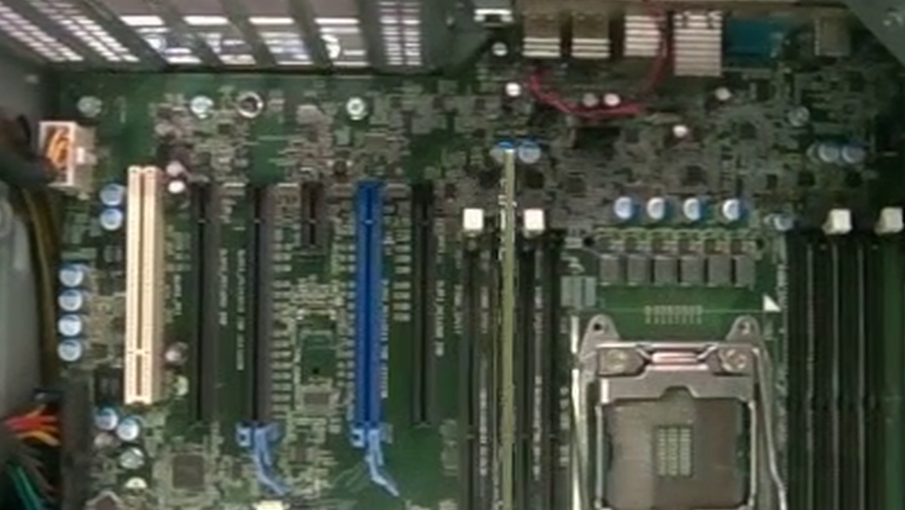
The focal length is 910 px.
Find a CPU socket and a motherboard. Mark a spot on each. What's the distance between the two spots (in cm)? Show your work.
CPU socket: pixel (678, 488), depth ≈ 34.0 cm
Motherboard: pixel (407, 334), depth ≈ 34.1 cm
Offset in the image plane ≈ 11.7 cm
Depth offset = 34.1 − 34.0 = 0.1 cm
Distance = √(offset in the image plane² + depth offset²) = √(11.7² + 0.1²) = 11.7 cm
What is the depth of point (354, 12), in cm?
27.2
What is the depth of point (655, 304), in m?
0.344
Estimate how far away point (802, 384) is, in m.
0.344
